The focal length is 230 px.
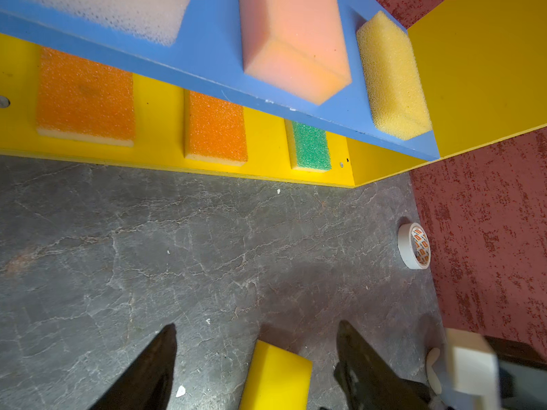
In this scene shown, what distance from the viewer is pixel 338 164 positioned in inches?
16.58

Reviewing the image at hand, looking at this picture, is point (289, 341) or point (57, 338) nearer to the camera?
point (57, 338)

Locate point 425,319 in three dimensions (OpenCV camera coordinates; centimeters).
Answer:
(32.0, 22.9, 51.9)

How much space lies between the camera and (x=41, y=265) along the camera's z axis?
169 millimetres

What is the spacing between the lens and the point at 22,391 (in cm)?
15.0

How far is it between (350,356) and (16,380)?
228 millimetres

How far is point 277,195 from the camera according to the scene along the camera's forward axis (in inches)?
13.18

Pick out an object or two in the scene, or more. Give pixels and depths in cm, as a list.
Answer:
- orange sponge (85, 96): 18.2 cm
- green sponge (309, 147): 35.0 cm

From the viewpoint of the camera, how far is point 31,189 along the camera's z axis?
0.17m

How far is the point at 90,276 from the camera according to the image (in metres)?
0.19

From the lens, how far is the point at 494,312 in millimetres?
550

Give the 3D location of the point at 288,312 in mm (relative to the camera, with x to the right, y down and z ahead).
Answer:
(18, 131, 305)

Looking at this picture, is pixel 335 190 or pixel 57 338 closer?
pixel 57 338

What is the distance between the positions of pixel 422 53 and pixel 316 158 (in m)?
0.21

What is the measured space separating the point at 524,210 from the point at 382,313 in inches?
14.87

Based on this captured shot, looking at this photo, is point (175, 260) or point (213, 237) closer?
point (175, 260)

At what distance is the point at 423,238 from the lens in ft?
1.81

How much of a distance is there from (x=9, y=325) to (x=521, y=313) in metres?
0.80
